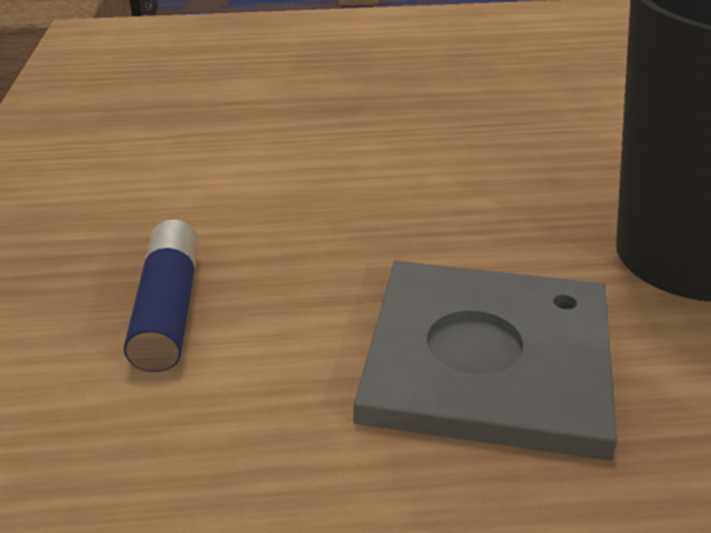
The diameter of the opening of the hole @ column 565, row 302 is 8 millimetres.
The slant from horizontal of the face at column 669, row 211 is 83 deg.
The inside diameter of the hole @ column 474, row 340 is 31 millimetres.
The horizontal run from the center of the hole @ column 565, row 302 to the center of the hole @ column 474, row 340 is 39 millimetres.
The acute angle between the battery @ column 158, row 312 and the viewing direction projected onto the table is 3 deg.
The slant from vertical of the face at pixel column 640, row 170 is 7 deg.
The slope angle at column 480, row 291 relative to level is 0 deg.
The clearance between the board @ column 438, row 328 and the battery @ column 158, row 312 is 59 millimetres.
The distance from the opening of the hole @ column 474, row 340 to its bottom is 5 millimetres.
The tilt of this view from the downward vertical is 54 deg.
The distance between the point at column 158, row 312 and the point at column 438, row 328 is 93 millimetres.
